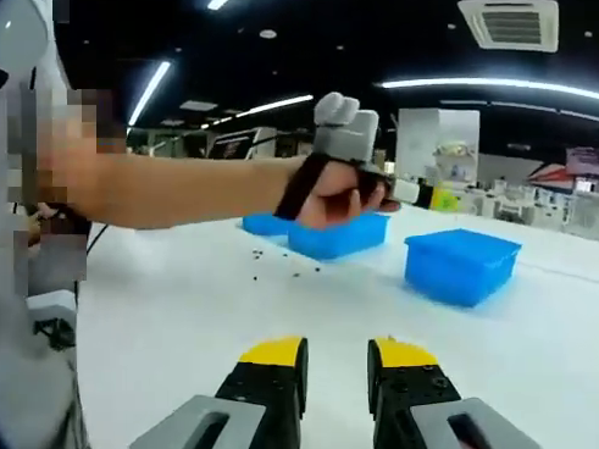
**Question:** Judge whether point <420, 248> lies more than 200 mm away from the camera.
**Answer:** yep

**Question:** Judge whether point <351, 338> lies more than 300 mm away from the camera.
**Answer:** nope

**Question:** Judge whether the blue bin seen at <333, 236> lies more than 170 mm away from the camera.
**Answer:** yep

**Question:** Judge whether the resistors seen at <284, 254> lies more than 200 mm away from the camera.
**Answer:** yep

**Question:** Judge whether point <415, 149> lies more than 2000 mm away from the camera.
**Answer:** yep

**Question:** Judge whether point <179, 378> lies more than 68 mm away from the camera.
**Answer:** yep

